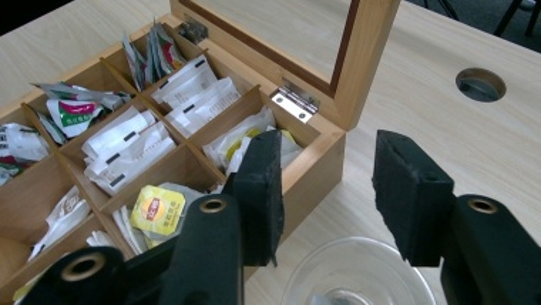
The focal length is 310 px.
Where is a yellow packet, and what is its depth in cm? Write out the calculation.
Position in the image: (160, 201)
Endpoints: (152, 231), (163, 188)
Span in the image = √((163 - 152)² + (231 - 188)²) = 44 px
Actual span ≈ 2.8 cm
Depth = focal length × actual span / span in the image = 310 × 2.8 / 44 = 19.7 cm
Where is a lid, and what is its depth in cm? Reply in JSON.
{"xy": [301, 19], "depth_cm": 21.7}
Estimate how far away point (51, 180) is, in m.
0.231
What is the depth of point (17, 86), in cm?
37.8
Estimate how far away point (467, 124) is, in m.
0.301
